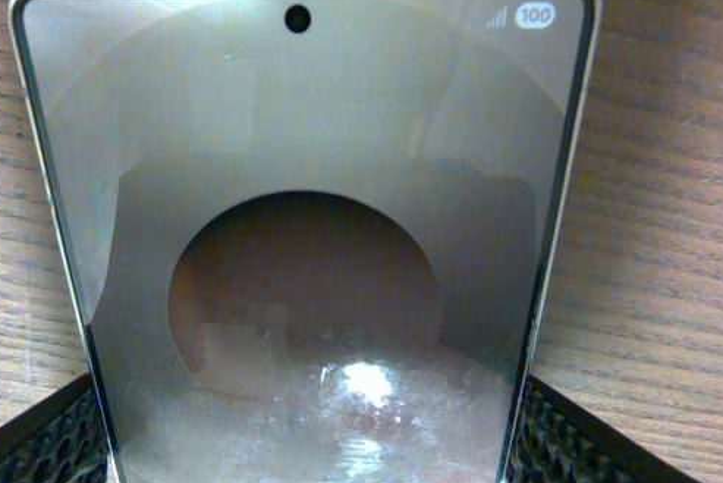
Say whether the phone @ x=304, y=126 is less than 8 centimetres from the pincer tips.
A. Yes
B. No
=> A.
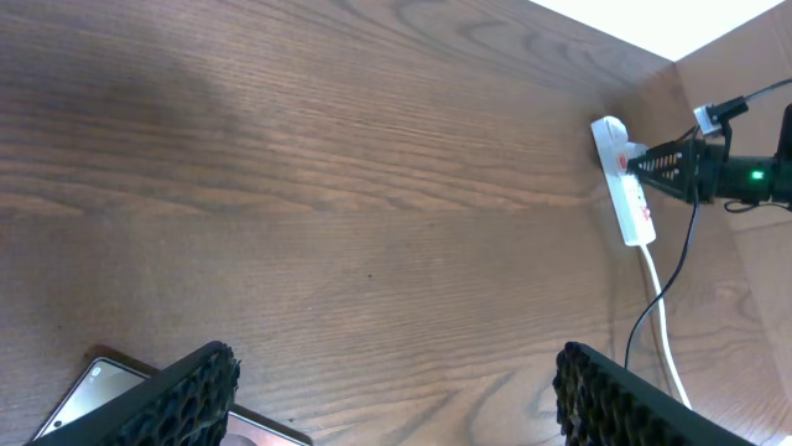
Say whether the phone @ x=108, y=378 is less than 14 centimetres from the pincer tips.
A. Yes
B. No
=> B.
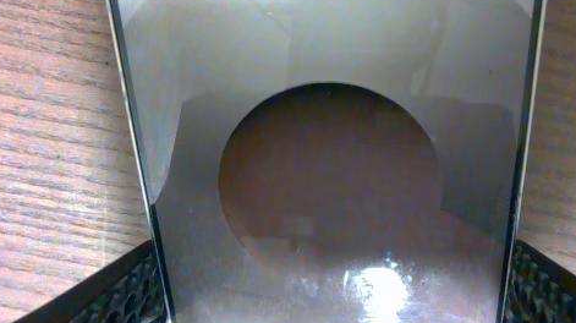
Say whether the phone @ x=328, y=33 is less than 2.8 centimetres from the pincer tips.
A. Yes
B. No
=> B.
